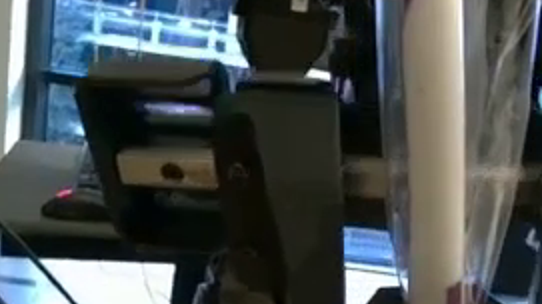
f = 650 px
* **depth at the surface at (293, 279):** 12.6 centimeters.
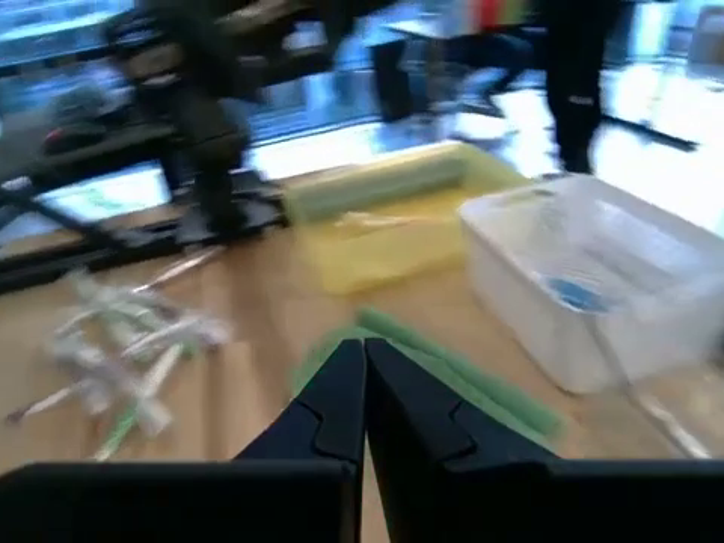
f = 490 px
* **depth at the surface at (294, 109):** 353.9 centimeters.
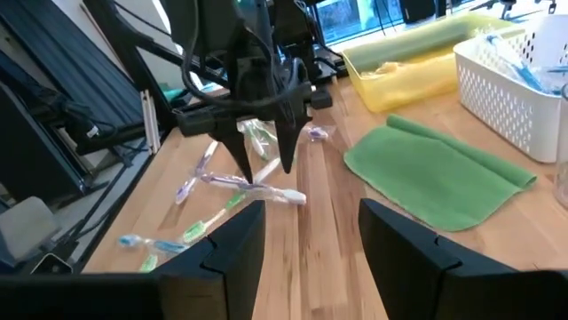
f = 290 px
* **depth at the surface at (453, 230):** 27.6 centimeters.
